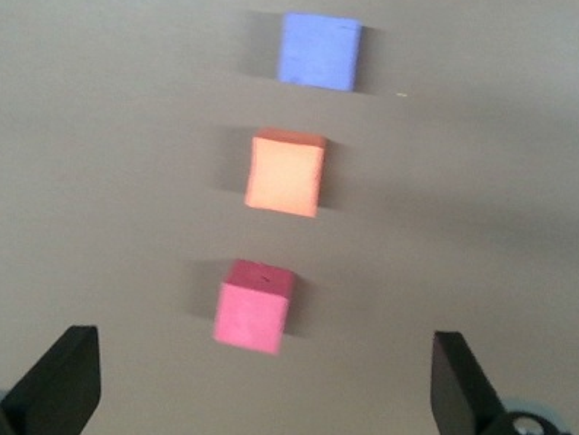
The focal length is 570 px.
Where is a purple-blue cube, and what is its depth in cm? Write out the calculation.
Position in the image: (318, 44)
Edges: (281, 46), (356, 56)
Size in pixels = √((356 − 281)² + (56 − 46)²) = 76 px
Actual size ≈ 6.3 cm
Depth = focal length × actual size ÷ size in pixels = 570 × 6.3 ÷ 76 = 47.2 cm
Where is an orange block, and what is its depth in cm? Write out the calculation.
Position in the image: (286, 156)
Edges: (250, 167), (320, 176)
Size in pixels = √((320 − 250)² + (176 − 167)²) = 71 px
Actual size ≈ 6.1 cm
Depth = focal length × actual size ÷ size in pixels = 570 × 6.1 ÷ 71 = 49.0 cm
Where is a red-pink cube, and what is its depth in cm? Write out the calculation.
Position in the image: (257, 289)
Edges: (244, 348), (261, 265)
Size in pixels = √((261 − 244)² + (348 − 265)²) = 85 px
Actual size ≈ 7.9 cm
Depth = focal length × actual size ÷ size in pixels = 570 × 7.9 ÷ 85 = 53.0 cm
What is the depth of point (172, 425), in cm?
61.3
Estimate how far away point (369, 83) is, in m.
0.531
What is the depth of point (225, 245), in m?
0.570
